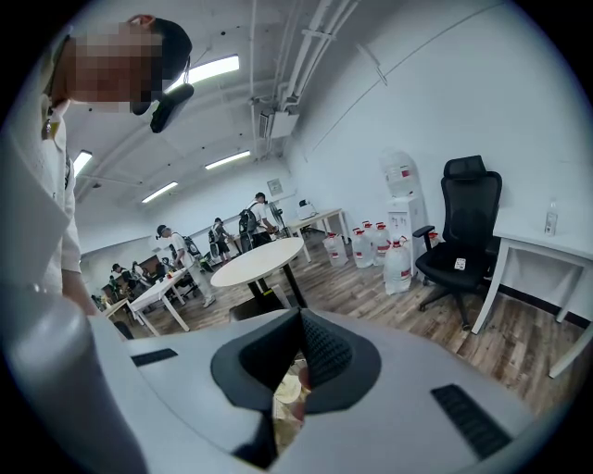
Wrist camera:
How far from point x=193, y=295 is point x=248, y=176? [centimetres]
516.9
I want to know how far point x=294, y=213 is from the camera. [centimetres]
656.5
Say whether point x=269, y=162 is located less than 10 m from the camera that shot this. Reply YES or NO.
YES.
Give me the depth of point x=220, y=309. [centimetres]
231.7
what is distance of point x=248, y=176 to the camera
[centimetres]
574.2
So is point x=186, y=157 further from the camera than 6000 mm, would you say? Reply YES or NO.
NO.
